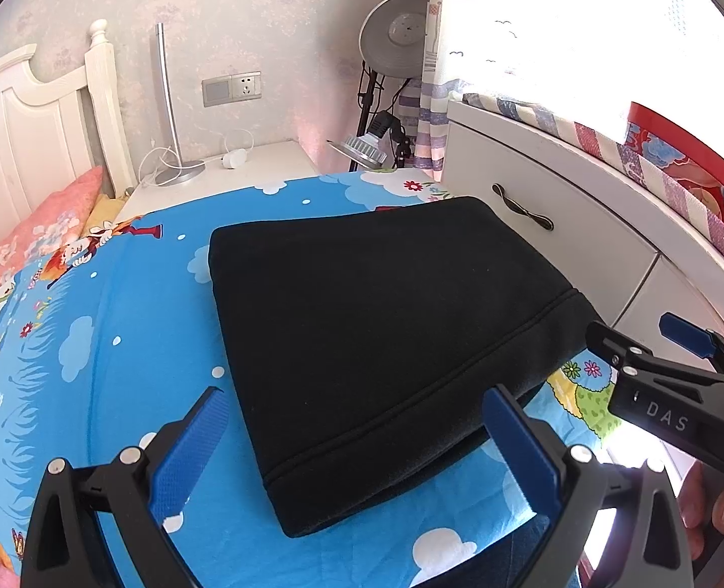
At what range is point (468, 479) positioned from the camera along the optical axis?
19.7 centimetres

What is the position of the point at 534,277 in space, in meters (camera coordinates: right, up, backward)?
(0.161, 0.016, -0.261)

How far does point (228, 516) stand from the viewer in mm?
166

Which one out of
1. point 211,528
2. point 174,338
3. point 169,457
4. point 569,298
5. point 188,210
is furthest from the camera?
point 188,210

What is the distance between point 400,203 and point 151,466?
494 millimetres

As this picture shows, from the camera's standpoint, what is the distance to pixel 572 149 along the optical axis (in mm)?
287

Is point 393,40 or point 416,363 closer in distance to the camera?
point 416,363

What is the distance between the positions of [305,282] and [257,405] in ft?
0.347

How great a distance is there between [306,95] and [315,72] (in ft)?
0.262

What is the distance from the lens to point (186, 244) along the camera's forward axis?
0.399 meters

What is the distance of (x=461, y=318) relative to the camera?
0.227 metres

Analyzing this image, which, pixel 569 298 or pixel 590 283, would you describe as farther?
pixel 590 283

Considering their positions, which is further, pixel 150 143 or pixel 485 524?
pixel 150 143

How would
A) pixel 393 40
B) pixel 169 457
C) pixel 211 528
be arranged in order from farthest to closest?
pixel 393 40 > pixel 211 528 > pixel 169 457

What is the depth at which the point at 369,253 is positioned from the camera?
277mm

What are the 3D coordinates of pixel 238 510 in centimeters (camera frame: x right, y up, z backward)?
(-8.8, -15.5, -17.1)

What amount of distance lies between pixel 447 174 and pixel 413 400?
1.618 feet

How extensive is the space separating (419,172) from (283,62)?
0.556 m

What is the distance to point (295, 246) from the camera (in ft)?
0.916

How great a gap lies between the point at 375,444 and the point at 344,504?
39 millimetres

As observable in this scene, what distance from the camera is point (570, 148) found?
0.296 m

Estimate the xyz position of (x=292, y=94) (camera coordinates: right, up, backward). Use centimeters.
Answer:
(-20.6, 60.3, -78.7)

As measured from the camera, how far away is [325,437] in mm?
165
